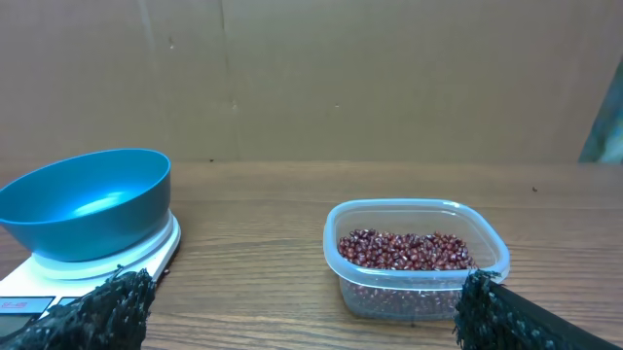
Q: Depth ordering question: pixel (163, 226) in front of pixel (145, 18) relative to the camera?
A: Yes.
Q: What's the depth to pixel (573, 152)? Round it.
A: Approx. 23 inches.
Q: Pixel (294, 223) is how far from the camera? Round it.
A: Approx. 17 inches.
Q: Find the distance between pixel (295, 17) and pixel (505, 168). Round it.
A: Approx. 18 inches.
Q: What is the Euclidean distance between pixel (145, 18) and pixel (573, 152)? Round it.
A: Approx. 32 inches.
